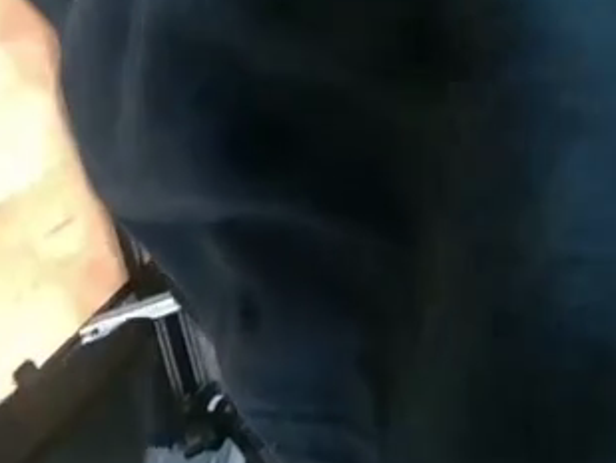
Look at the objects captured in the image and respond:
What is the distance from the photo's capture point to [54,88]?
0.67 m

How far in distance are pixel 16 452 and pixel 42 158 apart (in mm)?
652

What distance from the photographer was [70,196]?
70.1 centimetres

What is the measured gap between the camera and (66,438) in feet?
0.22

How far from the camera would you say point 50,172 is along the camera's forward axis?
66.9cm

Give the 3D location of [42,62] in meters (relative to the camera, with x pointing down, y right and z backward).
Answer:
(-0.177, -0.279, -0.649)

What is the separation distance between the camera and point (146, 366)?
0.311 ft

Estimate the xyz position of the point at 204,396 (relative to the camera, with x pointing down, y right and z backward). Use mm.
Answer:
(239, -153, -932)

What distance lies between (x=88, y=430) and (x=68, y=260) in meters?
0.68

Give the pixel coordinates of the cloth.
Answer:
[437, 158]

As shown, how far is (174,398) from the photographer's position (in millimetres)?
899

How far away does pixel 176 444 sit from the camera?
92.5 cm

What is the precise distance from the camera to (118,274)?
78.7 cm
